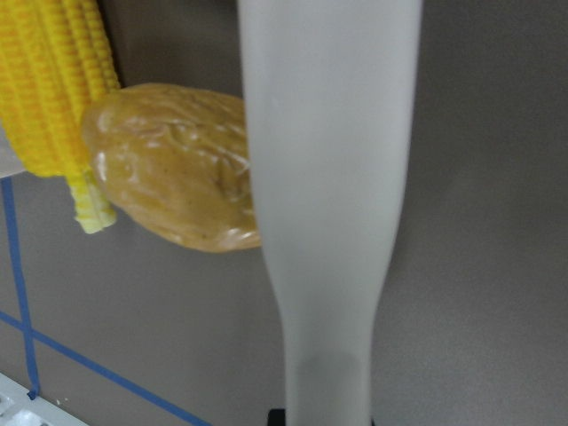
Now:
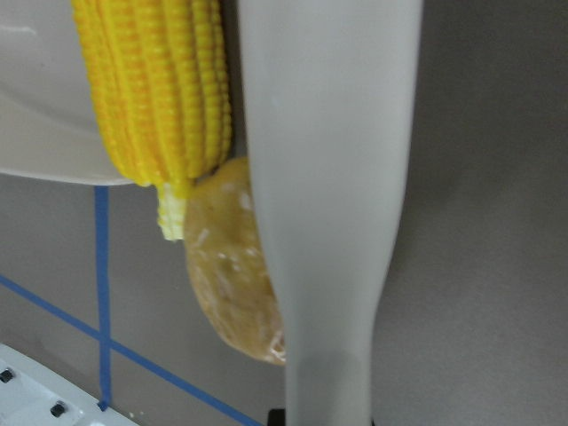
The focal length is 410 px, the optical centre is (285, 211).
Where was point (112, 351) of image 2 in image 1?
[35, 341]
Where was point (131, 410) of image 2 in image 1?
[58, 397]
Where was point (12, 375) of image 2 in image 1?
out of view
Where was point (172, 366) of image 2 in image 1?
[84, 350]
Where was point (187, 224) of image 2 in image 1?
moved
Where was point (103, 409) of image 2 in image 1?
[32, 398]
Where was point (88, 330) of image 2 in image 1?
[13, 322]
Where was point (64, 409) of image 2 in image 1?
out of view
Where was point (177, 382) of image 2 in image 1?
[89, 366]
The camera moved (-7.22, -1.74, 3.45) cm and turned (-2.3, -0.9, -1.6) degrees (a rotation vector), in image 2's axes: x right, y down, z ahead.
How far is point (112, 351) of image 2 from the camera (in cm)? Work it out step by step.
In image 1: (35, 341)
Lens distortion: small
Without the rotation = (35, 341) rotated by (2.3, 0.9, 1.6) degrees = (43, 315)
Shift in x = 43 - 112 = -69 px
Pixels from centre = 43 - 285 = -242 px
Depth = (focal length * move right - pixels from centre * move ahead) / shift = (410 * (-7.22) - (-242) * 3.45) / (-69) = (-2960.2 - (-834.9)) / (-69) = -2125.3 / (-69) = 30.8 cm
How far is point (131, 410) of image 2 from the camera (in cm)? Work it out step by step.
In image 1: (58, 397)
Lens distortion: small
Without the rotation = (58, 397) rotated by (2.3, 0.9, 1.6) degrees = (65, 370)
Shift in x = 65 - 131 = -66 px
Pixels from centre = 65 - 285 = -220 px
Depth = (focal length * move right - pixels from centre * move ahead) / shift = (410 * (-7.22) - (-220) * 3.45) / (-66) = (-2960.2 - (-759)) / (-66) = -2201.2 / (-66) = 33.4 cm
